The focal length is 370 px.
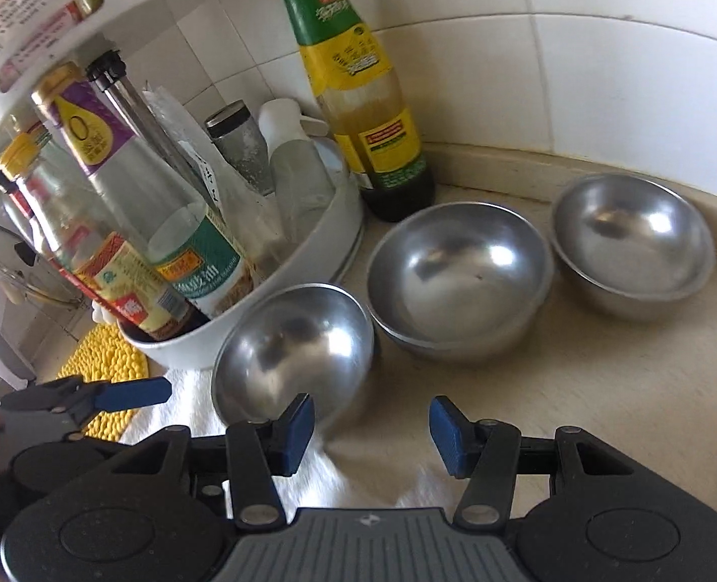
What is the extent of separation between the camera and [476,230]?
0.774 ft

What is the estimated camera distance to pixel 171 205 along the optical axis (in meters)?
0.23

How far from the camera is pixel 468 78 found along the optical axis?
0.27 m

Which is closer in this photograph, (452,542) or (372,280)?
(452,542)

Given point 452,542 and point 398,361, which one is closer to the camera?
point 452,542

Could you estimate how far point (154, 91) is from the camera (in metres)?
0.22

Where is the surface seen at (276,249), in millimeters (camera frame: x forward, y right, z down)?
(317, -70, -36)

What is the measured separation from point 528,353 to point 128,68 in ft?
1.77

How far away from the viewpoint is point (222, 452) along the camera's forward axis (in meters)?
0.08

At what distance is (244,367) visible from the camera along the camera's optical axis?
25.1 cm

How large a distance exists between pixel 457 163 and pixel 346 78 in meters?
0.14

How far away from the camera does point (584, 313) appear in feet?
0.72

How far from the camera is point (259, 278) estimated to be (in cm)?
29.7

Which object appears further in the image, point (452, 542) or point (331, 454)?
point (331, 454)

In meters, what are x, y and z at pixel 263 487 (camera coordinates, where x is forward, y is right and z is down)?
(0.062, -0.018, 0.037)

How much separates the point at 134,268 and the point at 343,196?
0.590ft

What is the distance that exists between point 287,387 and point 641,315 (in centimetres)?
22.8

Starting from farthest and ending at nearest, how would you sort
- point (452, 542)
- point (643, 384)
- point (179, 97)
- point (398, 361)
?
1. point (179, 97)
2. point (398, 361)
3. point (643, 384)
4. point (452, 542)

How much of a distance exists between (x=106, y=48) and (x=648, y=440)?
0.47 m

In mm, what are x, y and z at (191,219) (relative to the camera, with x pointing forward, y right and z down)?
(236, -114, -50)

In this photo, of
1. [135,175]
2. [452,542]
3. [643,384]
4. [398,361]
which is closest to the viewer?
[452,542]

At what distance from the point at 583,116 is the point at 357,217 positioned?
21.3 centimetres

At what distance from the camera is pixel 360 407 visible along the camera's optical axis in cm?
20.0
